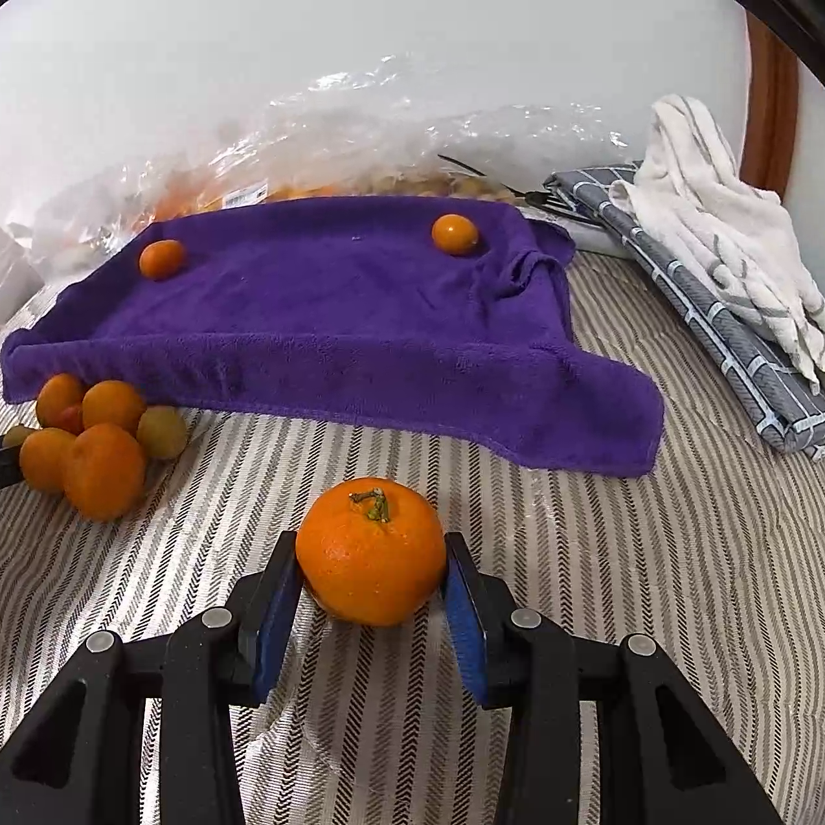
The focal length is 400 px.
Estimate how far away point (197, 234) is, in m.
0.304
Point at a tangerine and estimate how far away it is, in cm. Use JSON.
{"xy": [372, 550], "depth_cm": 9.5}
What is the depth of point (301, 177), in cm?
33.1
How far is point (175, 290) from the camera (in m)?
0.263
